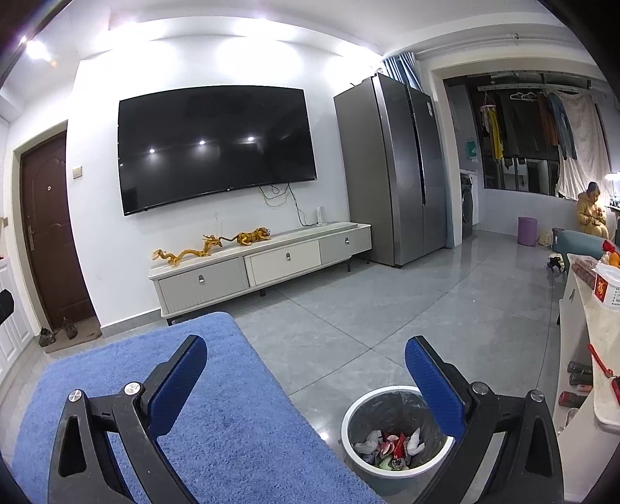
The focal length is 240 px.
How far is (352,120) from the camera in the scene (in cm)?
182.5

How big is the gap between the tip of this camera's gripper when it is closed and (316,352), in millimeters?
1006

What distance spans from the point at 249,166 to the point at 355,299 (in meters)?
1.206

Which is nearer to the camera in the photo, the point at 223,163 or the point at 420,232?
the point at 223,163

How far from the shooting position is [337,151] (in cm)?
206.7

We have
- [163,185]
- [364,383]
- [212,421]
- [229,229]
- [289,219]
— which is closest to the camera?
[212,421]

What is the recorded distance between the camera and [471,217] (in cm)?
271.1

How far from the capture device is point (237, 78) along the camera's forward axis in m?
1.405

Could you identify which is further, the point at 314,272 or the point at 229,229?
the point at 314,272

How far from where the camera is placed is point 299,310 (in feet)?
4.915

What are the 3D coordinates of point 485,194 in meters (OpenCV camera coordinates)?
(2.760, -1.172, 2.757)

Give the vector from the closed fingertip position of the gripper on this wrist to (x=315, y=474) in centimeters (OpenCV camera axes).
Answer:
(0.8, 16.3, 4.0)

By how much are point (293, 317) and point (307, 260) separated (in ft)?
1.688

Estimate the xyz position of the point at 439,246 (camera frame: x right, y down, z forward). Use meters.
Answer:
(1.404, -0.248, 2.231)

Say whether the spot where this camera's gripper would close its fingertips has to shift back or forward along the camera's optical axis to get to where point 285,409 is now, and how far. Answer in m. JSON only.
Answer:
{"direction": "forward", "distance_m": 0.132}

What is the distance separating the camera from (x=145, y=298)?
1.434 metres

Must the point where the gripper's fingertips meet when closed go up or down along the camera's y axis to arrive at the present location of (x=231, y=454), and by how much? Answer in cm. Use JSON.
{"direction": "down", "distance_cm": 16.7}

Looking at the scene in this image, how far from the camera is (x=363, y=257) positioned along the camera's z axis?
7.414ft

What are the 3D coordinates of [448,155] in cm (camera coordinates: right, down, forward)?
(152.8, -123.0, 200.8)

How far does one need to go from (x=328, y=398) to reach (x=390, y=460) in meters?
0.389

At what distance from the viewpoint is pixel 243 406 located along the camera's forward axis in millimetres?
270

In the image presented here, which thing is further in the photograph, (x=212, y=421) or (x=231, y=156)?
(x=231, y=156)

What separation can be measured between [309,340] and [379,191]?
4.536 ft

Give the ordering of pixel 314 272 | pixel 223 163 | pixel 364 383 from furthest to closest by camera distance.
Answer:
pixel 314 272 > pixel 223 163 > pixel 364 383

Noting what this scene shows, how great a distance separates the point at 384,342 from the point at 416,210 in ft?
4.432

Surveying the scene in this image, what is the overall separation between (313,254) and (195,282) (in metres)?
0.879

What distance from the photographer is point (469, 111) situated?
7.960ft
